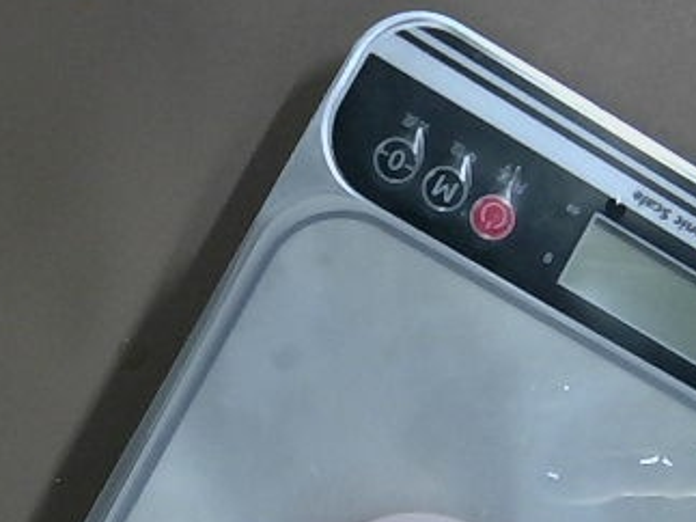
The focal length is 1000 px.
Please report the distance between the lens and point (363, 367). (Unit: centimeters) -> 23.8 centimeters, roughly.
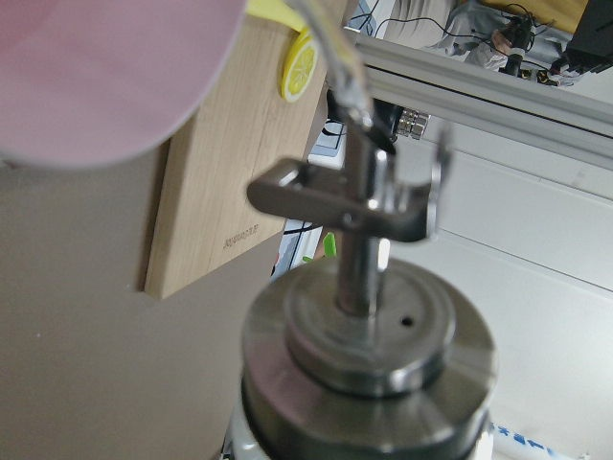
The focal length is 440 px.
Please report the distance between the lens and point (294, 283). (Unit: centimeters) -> 17.8 centimeters, roughly.
